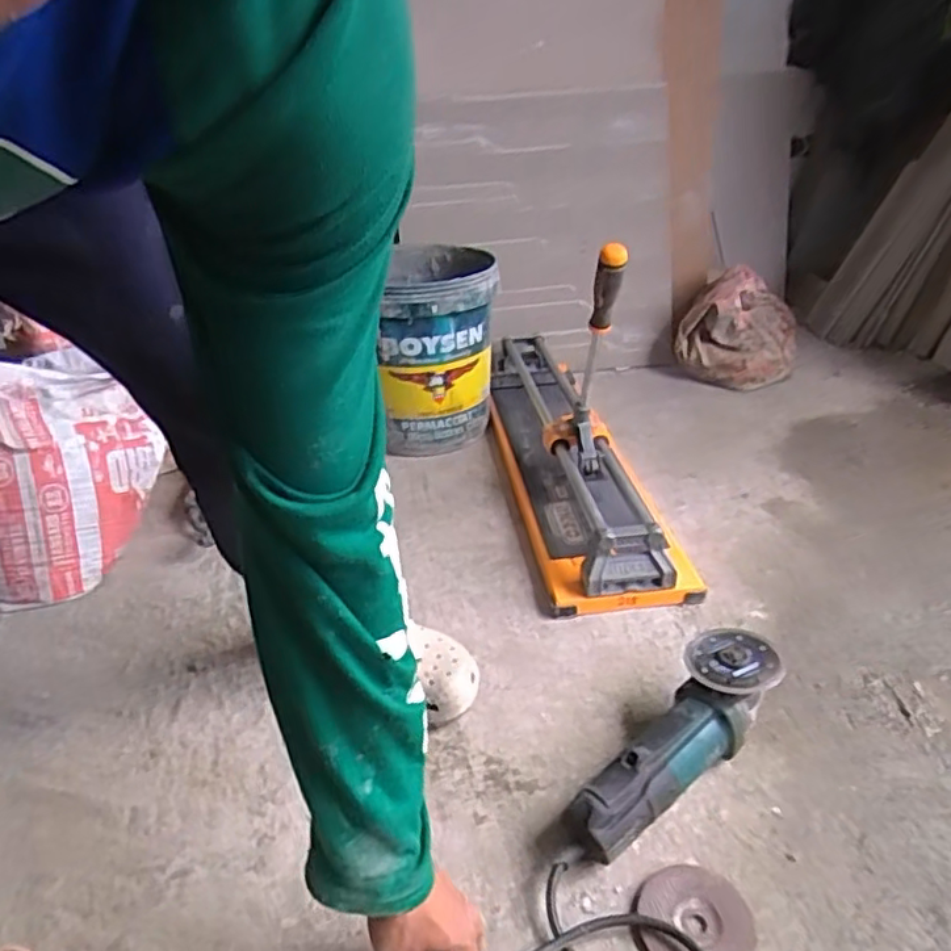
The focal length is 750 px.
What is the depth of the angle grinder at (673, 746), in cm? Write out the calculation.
Edges: (759, 636), (593, 860)
Actual size ≈ 27.9 cm
Size in pixels = √((759 - 593)² + (860 - 636)²) = 279 px
Depth = focal length · actual size / size in pixels = 750 · 27.9 / 279 = 75.0 cm
